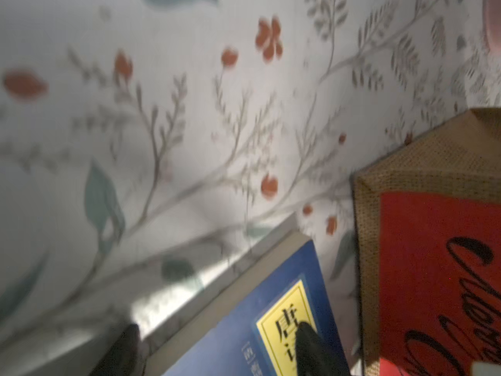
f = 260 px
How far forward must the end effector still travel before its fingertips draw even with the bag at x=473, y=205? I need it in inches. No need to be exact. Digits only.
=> 2
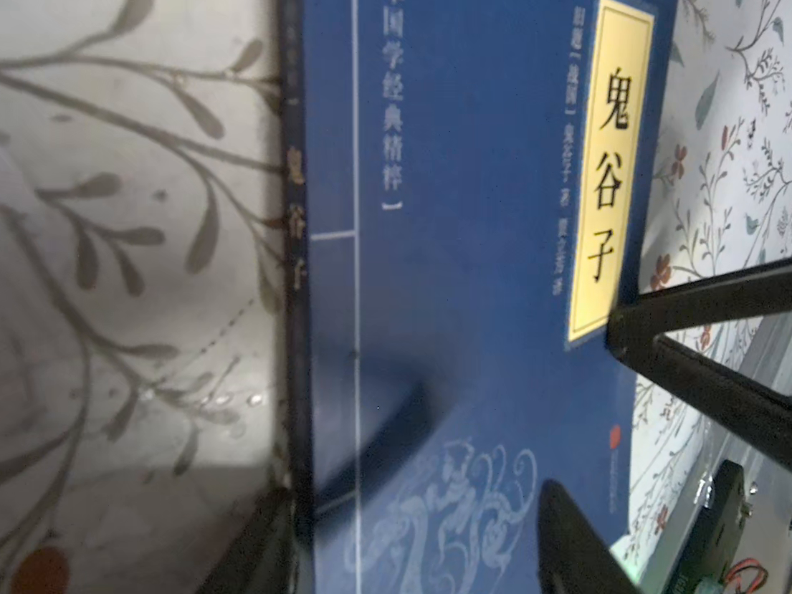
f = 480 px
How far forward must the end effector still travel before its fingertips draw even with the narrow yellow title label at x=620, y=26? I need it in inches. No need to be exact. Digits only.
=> 3
